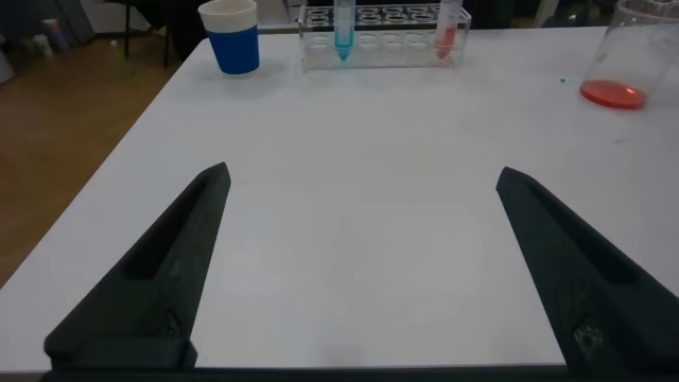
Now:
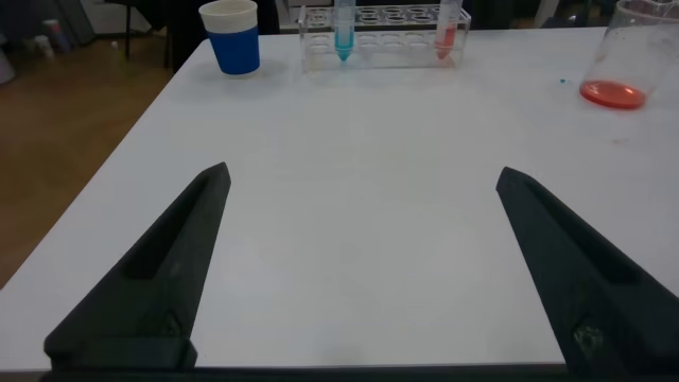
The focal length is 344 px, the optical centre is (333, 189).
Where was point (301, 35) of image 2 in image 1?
[301, 34]
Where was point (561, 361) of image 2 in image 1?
[561, 362]
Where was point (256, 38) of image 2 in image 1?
[255, 37]
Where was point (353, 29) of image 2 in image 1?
[353, 28]
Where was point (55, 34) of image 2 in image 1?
[54, 33]
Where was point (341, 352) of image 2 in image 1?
[341, 353]
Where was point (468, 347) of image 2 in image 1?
[469, 348]
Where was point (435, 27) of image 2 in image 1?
[435, 26]
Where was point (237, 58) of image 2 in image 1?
[236, 58]
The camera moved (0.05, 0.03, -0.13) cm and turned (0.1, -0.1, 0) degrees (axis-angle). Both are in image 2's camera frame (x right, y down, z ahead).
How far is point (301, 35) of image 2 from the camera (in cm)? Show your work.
In image 1: (301, 34)
Lens distortion: small
Without the rotation = (301, 34) rotated by (-0.1, 0.1, 0) degrees = (302, 35)
Shift in x = 302 - 301 = 1 px, too small to triangulate
Depth: about 48.0 cm
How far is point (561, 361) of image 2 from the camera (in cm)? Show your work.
In image 1: (561, 362)
Lens distortion: small
Without the rotation = (561, 362) rotated by (-0.1, 0.1, 0) degrees = (562, 363)
Shift in y = 363 - 361 = 2 px, too small to triangulate
Depth: about 20.9 cm
